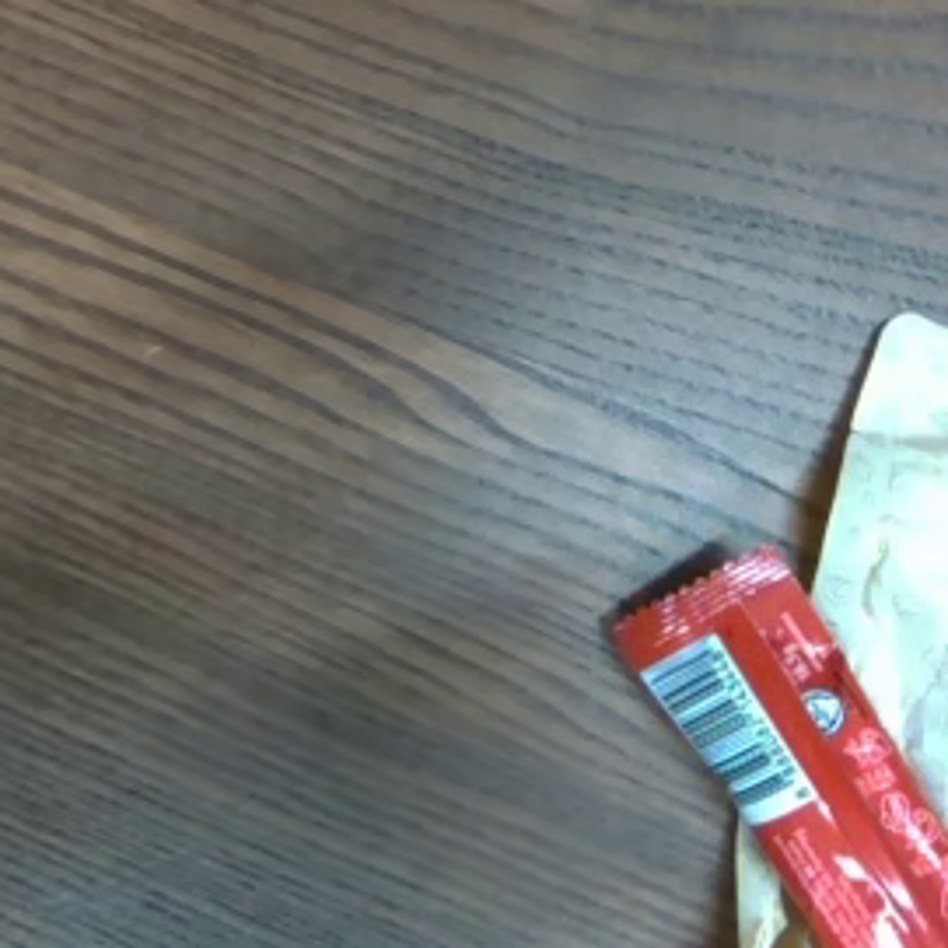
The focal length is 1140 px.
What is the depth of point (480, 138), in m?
0.226
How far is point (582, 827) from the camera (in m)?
0.218
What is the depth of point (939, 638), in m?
0.201
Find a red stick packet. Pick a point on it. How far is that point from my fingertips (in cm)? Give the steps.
Where the fingertips would meet: at (360, 812), depth ≈ 9.5 cm
Red stick packet: at (729, 648), depth ≈ 20.6 cm
Forward = object depth - fingertip depth = 20.6 - 9.5 = 11.1 cm
Right of the fingertips ≈ 6.6 cm
Down from the fingertips ≈ 1.0 cm
Total distance = √(forward² + right² + down²) = √(11.1² + 6.6² + 1.0²) = 13.0 cm
